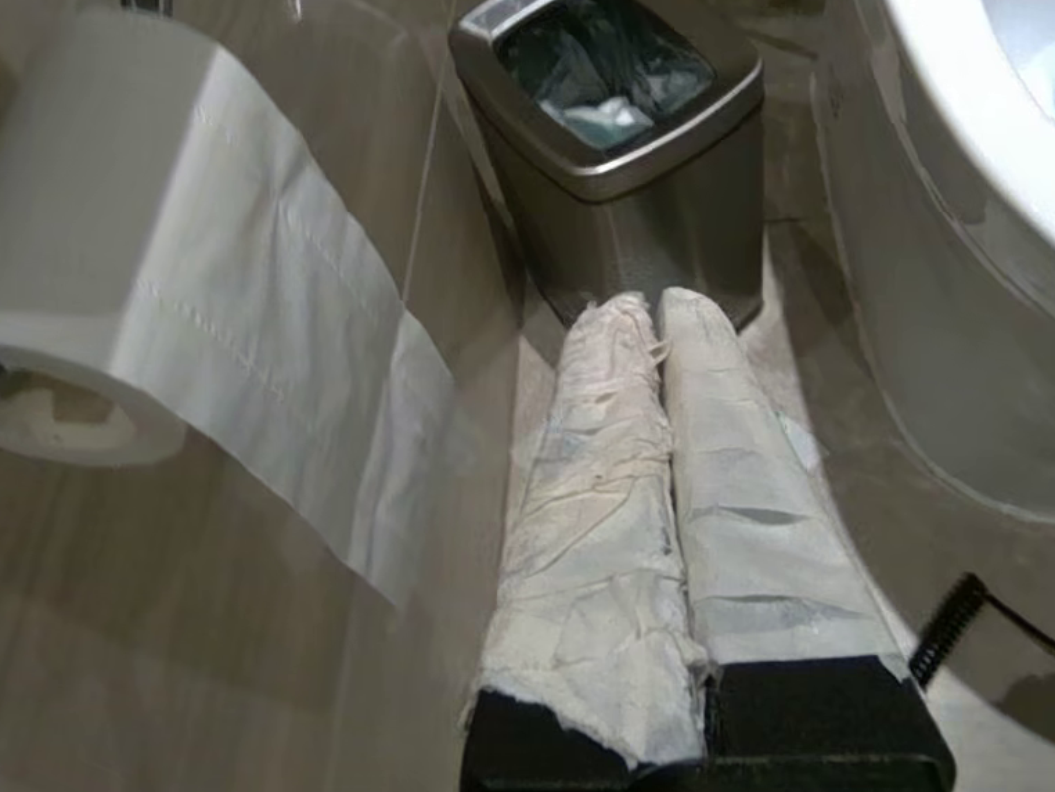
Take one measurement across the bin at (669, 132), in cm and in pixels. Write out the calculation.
True size ≈ 21.9 cm
Opposite edges: (503, 193), (762, 99)
Size in pixels = √((762 − 503)² + (193 − 99)²) = 276 px
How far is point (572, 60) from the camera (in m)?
0.778
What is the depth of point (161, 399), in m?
0.210
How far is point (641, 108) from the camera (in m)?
0.817
